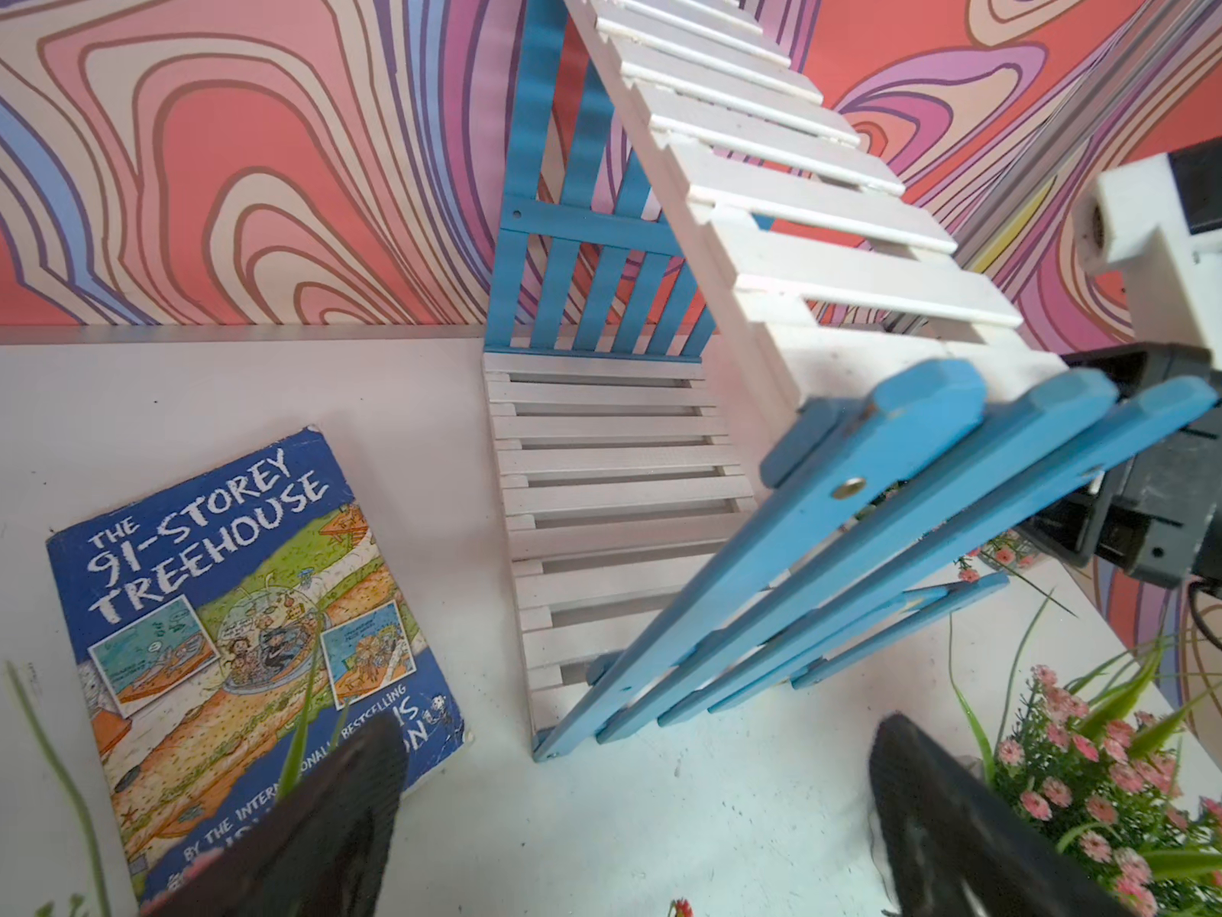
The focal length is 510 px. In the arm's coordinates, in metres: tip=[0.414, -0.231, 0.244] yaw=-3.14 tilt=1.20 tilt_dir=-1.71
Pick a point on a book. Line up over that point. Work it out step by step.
Book: at (238, 602)
Going straight down, the gripper lands at: (478, 852)
Gap right in the image: about -0.140 m
Gap up in the image: about 0.090 m
Image right, in the arm's axes = (cos(yaw), sin(yaw)) = (cos(-3.14), sin(-3.14)) = (-1.000, -0.002)
Image up, in the arm's axes = (-sin(yaw), cos(yaw)) = (0.002, -1.000)
Move = gap right * image right + gap up * image up = -0.140 * (-1.000, -0.002) + 0.090 * (0.002, -1.000) = (0.140, -0.090) m
New position = tip + move = (0.414, -0.231) + (0.140, -0.090) = (0.554, -0.321) m
Length of the move = sqrt(0.140^2 + (-0.090)^2) = 0.166 m
Lined up before the move (within 0.02 m)? 0.166 >= 0.02, so no
